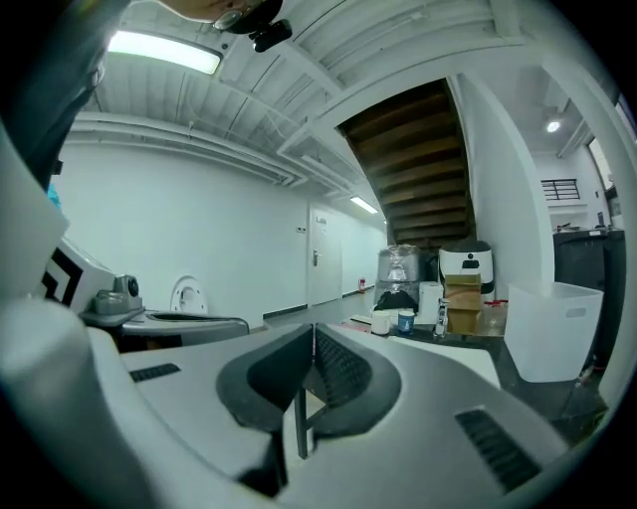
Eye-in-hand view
The spot at [455, 256] and the spot at [285, 296]: which of them is farther from the lens?
Answer: The spot at [285, 296]
What's the depth of the spot at [444, 288] in this frame in feet?
Answer: 3.3 feet
Seen from the camera, which is farther off, the spot at [233, 328] or the spot at [294, 208]?
Answer: The spot at [294, 208]
How much farther from the viewer is the spot at [284, 258] than the spot at [176, 236] in feet?
Answer: 3.6 feet
What's the straight distance from the spot at [285, 296] over to the spot at [284, 258] in feet?
Answer: 2.1 feet
distance the spot at [233, 328] and the spot at [176, 236]
Answer in feet.
Answer: 6.5 feet
